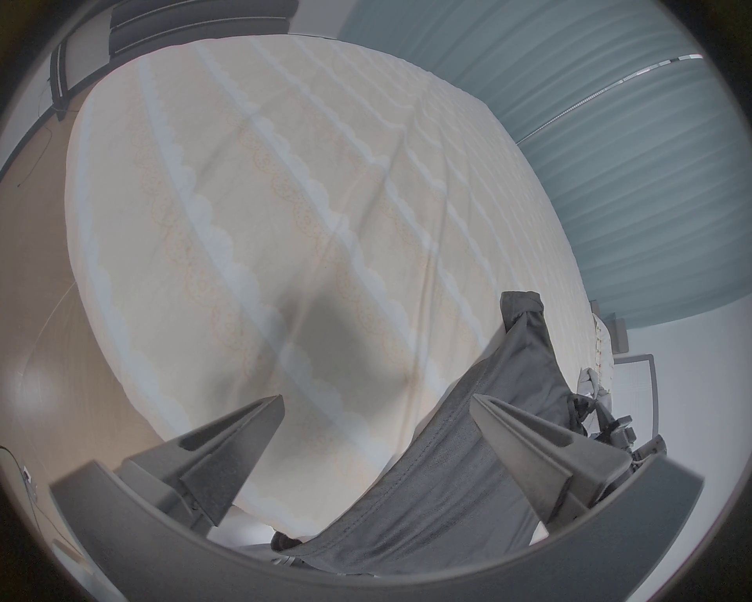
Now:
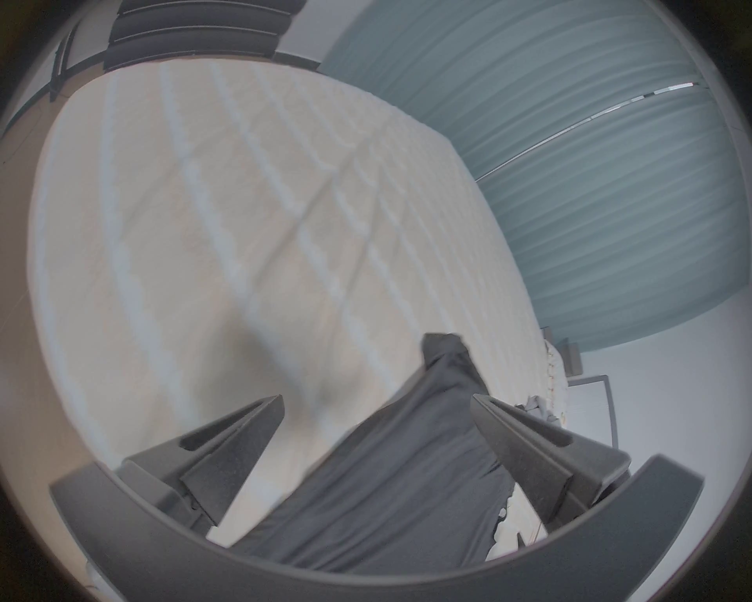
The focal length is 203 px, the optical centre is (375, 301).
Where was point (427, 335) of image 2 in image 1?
[505, 294]
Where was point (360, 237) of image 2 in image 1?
[439, 193]
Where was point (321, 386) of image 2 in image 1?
[426, 340]
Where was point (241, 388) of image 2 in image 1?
[352, 343]
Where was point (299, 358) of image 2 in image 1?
[405, 310]
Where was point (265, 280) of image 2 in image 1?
[364, 230]
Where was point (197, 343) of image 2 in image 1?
[302, 296]
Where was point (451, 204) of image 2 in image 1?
[502, 167]
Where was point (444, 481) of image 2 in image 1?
hidden
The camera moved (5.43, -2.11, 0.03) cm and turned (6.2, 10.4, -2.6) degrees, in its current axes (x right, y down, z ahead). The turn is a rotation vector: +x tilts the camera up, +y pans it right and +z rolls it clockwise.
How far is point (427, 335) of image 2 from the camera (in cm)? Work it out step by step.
In image 1: (505, 294)
Lens distortion: too large to triangulate
Depth by eye ≈ 26.0 cm
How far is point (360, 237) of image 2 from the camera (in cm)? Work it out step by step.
In image 1: (439, 193)
Lens distortion: too large to triangulate
Depth by eye ≈ 22.9 cm
